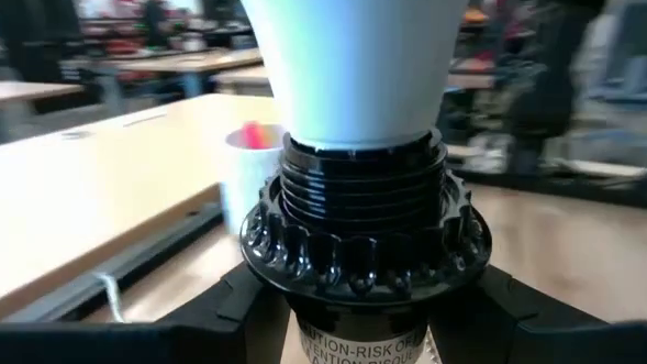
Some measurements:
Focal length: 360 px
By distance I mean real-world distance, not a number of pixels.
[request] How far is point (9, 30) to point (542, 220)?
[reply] 420.6 cm
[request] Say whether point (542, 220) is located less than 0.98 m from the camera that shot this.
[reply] yes
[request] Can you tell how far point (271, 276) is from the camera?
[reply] 7.1 cm
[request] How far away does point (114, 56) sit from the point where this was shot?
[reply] 329.4 cm
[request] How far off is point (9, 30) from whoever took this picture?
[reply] 309.1 cm
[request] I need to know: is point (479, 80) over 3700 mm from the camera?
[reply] no
